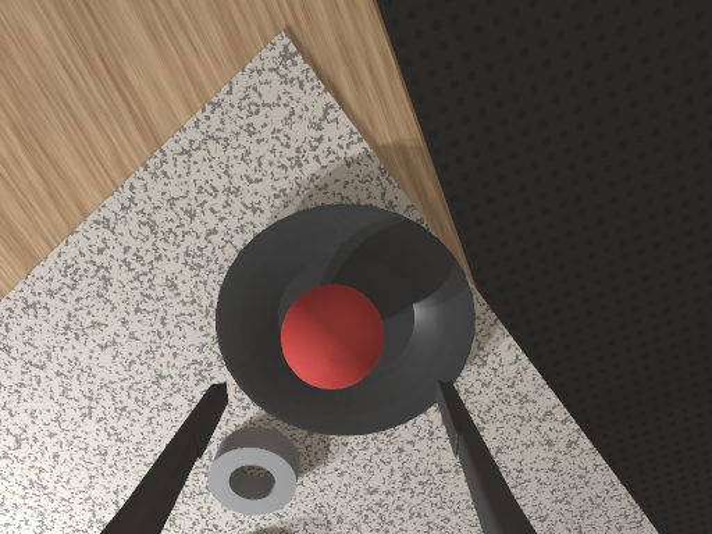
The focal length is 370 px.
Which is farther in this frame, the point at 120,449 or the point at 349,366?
the point at 120,449

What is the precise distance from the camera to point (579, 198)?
1.02 metres

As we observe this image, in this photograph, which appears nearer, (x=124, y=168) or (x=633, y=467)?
(x=124, y=168)

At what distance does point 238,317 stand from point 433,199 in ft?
0.44

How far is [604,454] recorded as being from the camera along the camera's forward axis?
1.31 meters

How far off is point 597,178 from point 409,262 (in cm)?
102.3

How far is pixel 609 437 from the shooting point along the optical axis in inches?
50.71

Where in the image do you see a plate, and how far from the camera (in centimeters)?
(376, 267), 22.5 centimeters

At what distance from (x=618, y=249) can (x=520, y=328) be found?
1.148 feet

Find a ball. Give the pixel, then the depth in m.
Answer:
[333,337], 0.180 m

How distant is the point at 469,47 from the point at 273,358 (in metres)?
0.94

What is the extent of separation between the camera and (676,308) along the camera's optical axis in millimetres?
1131

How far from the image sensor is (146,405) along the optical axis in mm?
259

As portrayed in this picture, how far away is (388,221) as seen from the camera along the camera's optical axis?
20.3 centimetres

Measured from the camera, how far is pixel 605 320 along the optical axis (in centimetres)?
114.1

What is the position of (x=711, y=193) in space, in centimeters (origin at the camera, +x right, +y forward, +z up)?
(96.9, 102.0, 19.9)

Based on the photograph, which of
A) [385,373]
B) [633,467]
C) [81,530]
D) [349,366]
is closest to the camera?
[349,366]

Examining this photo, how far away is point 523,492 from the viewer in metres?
0.29

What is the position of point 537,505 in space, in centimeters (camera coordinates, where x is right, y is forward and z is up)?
(14.4, 29.7, -18.9)
